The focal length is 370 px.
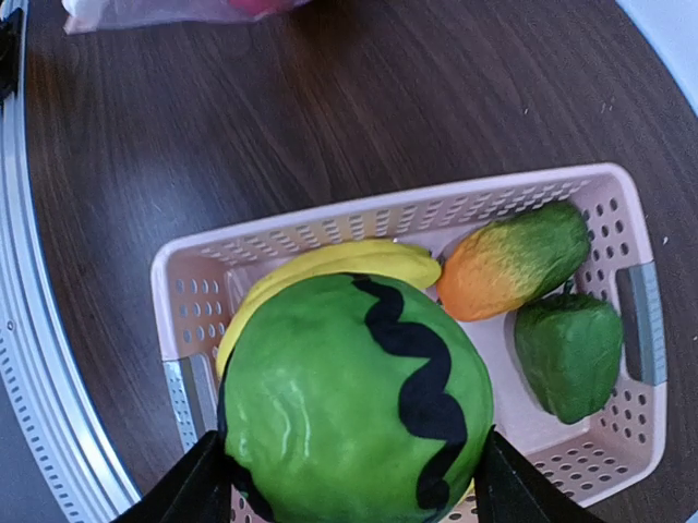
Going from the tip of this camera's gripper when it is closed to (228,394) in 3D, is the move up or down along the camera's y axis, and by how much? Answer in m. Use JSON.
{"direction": "up", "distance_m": 0.022}

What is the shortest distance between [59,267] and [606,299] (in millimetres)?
460

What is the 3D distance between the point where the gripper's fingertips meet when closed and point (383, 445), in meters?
0.027

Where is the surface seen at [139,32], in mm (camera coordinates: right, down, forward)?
(-231, -244, 299)

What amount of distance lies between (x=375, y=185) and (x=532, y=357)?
0.165m

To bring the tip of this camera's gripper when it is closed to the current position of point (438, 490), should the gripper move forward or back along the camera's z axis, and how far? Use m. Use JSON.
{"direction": "back", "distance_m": 0.018}

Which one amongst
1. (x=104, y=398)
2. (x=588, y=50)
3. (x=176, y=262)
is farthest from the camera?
(x=588, y=50)

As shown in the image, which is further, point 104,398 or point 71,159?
point 71,159

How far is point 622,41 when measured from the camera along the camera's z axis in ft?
0.936

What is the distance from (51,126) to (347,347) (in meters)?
0.423

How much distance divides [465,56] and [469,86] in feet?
0.110

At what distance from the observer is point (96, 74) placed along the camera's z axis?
0.295m

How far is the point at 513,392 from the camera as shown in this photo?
250 millimetres

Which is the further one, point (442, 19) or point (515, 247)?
point (442, 19)

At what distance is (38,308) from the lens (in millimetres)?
269

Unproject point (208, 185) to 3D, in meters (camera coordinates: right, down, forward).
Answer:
(-0.116, -0.058, 0.276)

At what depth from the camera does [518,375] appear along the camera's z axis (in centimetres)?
25.2

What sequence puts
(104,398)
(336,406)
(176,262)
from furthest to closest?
(104,398)
(176,262)
(336,406)

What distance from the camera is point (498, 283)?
0.686 feet

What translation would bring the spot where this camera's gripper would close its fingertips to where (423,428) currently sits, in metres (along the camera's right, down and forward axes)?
(0.013, -0.018, -0.019)

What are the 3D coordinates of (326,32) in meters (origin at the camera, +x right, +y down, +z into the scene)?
(-0.025, -0.204, 0.289)

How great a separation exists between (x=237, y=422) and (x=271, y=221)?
124 millimetres

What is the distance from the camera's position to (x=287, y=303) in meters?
0.090

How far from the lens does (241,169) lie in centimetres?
27.7

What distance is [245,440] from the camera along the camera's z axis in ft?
0.247

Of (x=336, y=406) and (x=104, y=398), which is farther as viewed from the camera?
(x=104, y=398)

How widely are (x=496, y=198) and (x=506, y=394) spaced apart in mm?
147
